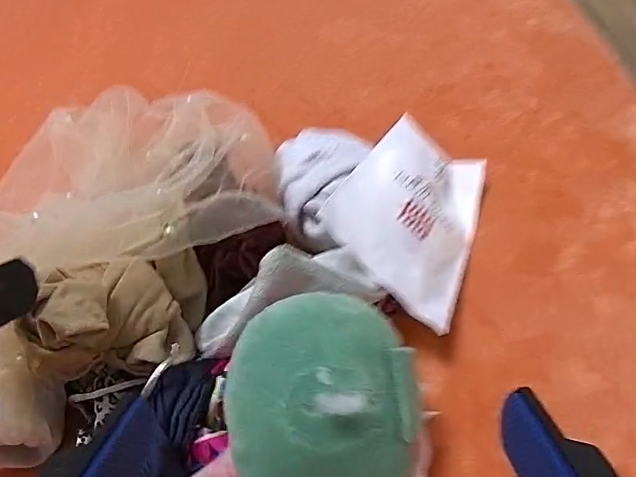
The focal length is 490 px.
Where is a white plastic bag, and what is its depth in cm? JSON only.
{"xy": [405, 211], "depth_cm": 20.2}
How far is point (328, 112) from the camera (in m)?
0.309
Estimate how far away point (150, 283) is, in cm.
18.8
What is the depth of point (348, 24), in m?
0.381
